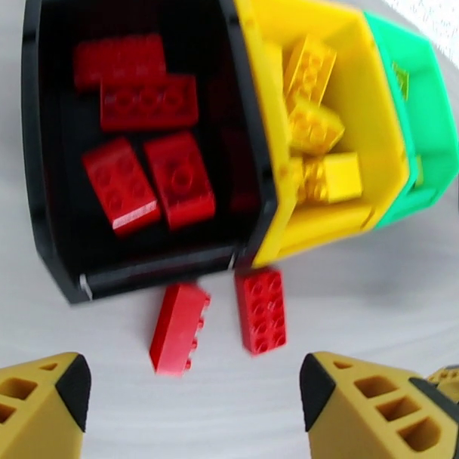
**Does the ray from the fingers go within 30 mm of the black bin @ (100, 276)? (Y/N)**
N

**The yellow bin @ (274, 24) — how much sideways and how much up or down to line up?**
64 mm to the right; 126 mm up

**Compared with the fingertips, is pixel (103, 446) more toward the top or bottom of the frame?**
bottom

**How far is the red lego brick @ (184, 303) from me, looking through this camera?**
roughly 197 mm

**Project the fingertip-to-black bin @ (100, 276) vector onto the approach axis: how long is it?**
roughly 78 mm

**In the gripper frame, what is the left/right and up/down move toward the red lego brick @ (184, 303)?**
2 mm to the left; 51 mm down

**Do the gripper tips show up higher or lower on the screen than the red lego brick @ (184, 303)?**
lower

